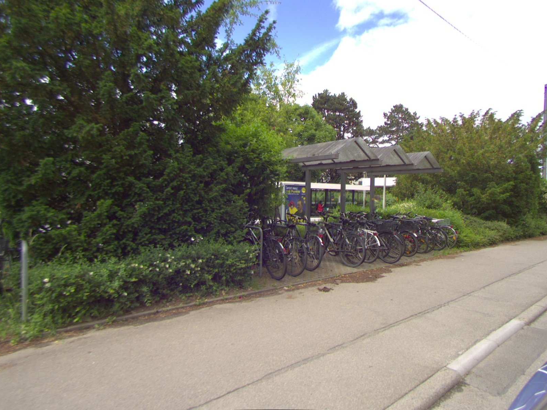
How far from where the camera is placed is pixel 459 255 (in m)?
9.20

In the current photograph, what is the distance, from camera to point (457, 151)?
13.3 metres

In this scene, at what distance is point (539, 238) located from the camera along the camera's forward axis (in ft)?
46.3

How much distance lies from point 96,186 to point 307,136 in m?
38.6

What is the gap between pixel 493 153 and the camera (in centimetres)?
1366

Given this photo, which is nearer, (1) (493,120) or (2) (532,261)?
(2) (532,261)

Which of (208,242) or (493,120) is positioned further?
(493,120)

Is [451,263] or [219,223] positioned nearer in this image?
[219,223]

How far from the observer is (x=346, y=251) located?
760 centimetres

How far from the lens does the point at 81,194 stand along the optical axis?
452 centimetres

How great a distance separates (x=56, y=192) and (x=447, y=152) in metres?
14.6

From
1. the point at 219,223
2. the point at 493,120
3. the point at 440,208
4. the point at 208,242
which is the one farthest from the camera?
the point at 493,120

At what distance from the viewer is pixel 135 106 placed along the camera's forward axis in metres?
4.48

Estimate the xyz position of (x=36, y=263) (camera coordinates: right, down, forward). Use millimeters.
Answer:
(-3124, 737, 4510)

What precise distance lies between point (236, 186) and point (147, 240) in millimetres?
2719

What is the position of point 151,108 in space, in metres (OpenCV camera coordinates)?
(-1.64, -1.25, 4.56)

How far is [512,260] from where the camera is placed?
8534mm

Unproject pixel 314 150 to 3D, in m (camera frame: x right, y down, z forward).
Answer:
(0.89, -1.14, 7.39)

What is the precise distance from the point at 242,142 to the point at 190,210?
2.54 metres

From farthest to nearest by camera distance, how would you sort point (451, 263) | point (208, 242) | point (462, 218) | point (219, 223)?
point (462, 218) > point (451, 263) > point (219, 223) > point (208, 242)

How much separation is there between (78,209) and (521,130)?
1691cm

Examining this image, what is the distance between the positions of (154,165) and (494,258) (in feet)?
28.5

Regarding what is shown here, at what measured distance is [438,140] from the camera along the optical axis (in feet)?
54.6
